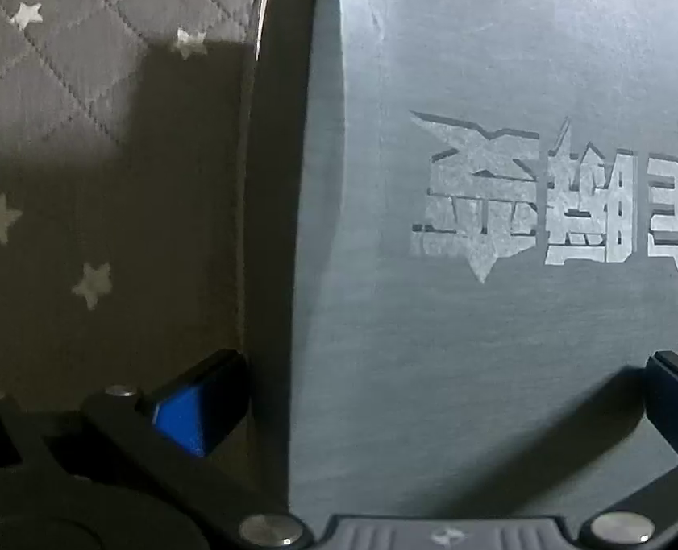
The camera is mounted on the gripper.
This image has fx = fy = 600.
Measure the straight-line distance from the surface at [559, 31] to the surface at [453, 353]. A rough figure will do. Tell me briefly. About 8 cm, straight-line.
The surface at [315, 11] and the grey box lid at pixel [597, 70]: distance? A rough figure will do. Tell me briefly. Looks like 7 cm.
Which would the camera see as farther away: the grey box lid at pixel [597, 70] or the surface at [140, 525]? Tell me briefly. the grey box lid at pixel [597, 70]
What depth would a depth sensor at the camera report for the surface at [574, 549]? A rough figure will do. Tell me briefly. About 6 cm.
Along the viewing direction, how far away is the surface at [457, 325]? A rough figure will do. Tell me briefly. It's roughly 12 cm from the lens.
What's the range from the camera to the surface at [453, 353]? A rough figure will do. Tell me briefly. 12 cm.
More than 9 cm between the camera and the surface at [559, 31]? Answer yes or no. Yes
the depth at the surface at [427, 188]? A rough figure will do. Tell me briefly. 12 cm.
